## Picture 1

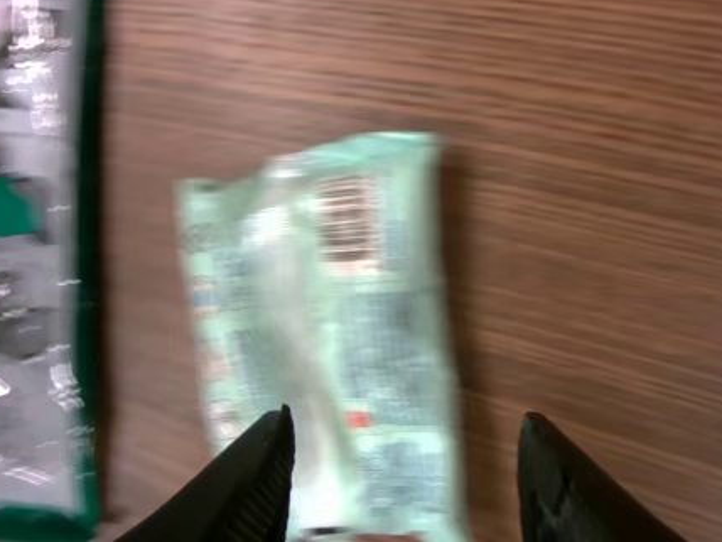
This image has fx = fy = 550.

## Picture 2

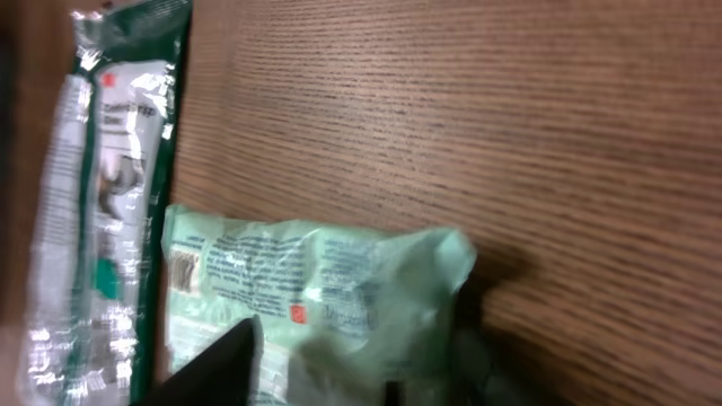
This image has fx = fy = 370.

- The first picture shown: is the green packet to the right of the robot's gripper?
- No
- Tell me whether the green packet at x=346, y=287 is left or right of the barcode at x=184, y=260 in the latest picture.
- Right
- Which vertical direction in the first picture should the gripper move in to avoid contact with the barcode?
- Down
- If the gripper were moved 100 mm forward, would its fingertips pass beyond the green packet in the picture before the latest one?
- Yes
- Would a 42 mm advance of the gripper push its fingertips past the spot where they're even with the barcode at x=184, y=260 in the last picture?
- No
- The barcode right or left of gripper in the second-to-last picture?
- Left
